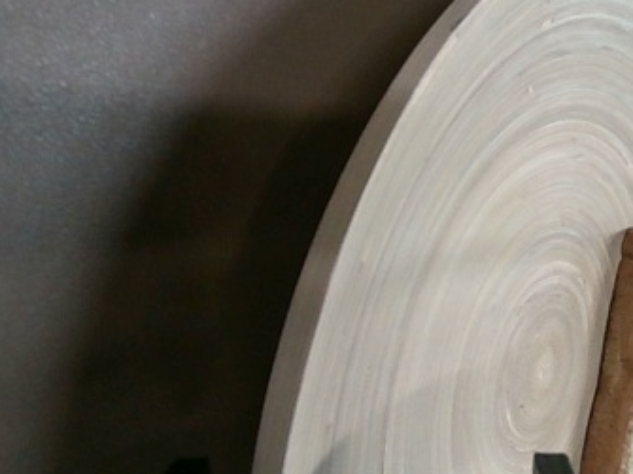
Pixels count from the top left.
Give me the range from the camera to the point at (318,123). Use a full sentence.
The depth at the point at (318,123) is 18.5 cm.
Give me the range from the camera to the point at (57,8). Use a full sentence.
The depth at the point at (57,8) is 13.9 cm.
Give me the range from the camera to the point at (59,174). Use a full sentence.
The depth at the point at (59,174) is 14.5 cm.
